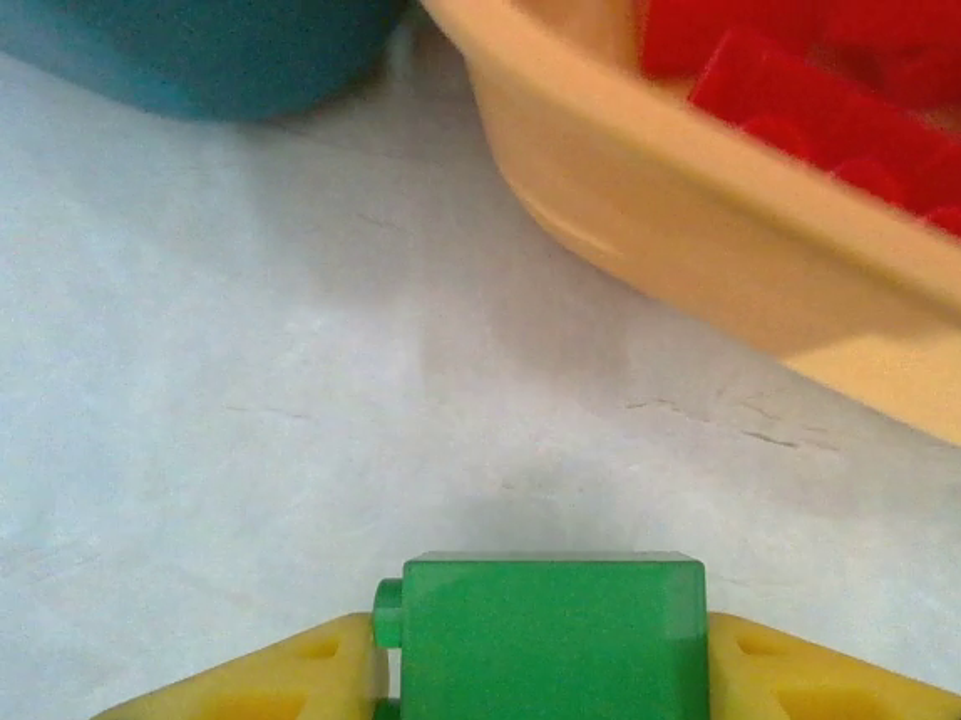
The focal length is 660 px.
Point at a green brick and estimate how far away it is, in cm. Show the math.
Location: (556, 673)
Edge pixels: (403, 681), (707, 678)
Size in pixels = √((707 − 403)² + (681 − 678)²) = 304 px
True size ≈ 3.7 cm
Depth = focal length × true size / size in pixels = 660 × 3.7 / 304 = 8.0 cm
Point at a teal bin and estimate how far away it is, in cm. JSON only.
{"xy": [210, 59], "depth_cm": 10.3}
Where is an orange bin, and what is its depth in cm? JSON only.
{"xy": [873, 302], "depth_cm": 7.2}
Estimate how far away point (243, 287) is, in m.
0.129
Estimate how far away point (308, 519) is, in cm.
12.1
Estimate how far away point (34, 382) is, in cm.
12.6
